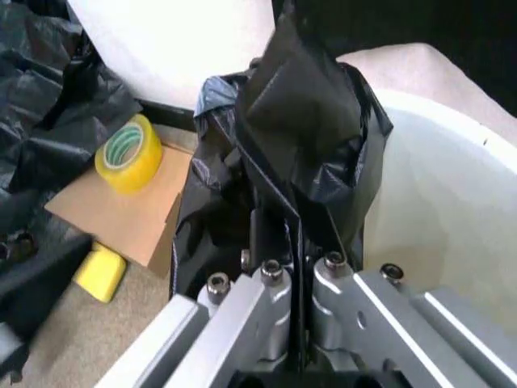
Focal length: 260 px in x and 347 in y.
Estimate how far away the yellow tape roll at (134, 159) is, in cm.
52.5
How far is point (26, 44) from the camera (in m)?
0.584
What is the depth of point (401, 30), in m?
0.288
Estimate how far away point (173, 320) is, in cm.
7.0
